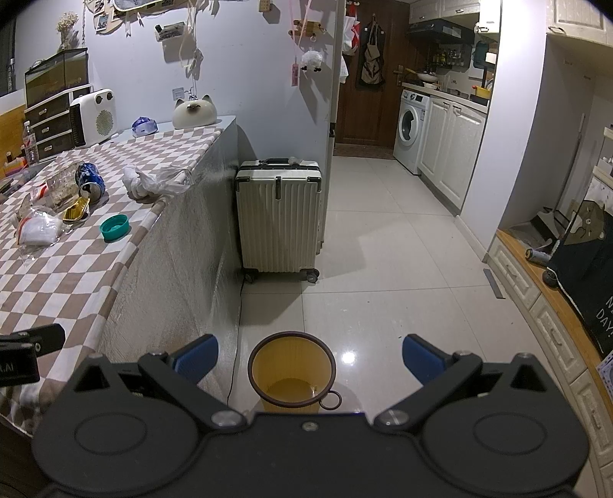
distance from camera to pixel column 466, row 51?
1.89 m.
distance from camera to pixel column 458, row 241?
1.74 m.
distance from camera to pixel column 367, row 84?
2.66 m.
